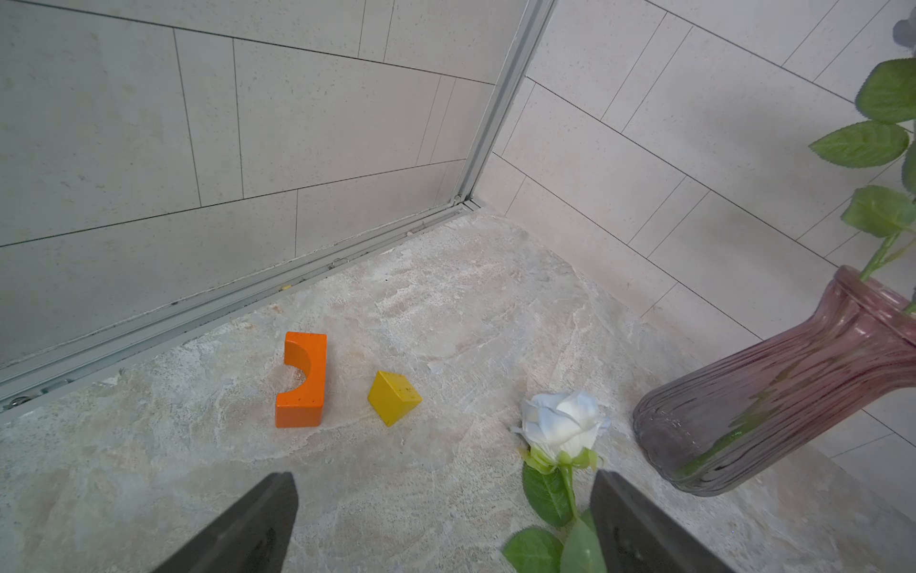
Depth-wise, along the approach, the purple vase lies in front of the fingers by 14.9 centimetres.
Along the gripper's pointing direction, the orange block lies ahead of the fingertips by 10.0 centimetres.
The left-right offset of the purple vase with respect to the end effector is 25.0 centimetres right.
